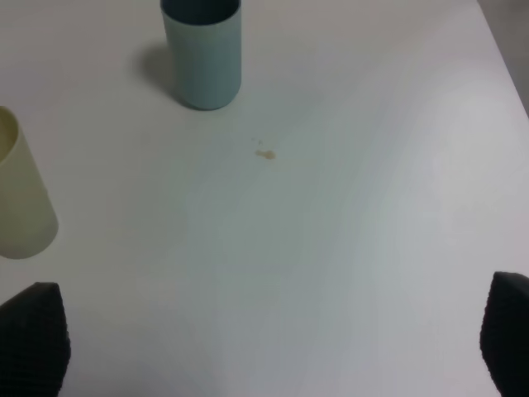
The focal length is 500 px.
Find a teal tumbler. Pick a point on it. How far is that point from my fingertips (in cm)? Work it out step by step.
Where the fingertips would meet: pixel (276, 324), depth ≈ 12.0 cm
Teal tumbler: pixel (200, 54), depth ≈ 43.2 cm
Ahead = object depth − fingertip depth = 43.2 − 12.0 = 31.2 cm
Right of the fingertips ≈ -5.9 cm
Down from the fingertips ≈ -15.4 cm
Straight-line distance = √(ahead² + right² + down²) = √(31.2² + (-5.9)² + (-15.4)²) = 35.3 cm
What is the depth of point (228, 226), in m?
0.413
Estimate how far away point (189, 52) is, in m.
0.433
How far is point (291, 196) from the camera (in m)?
0.435
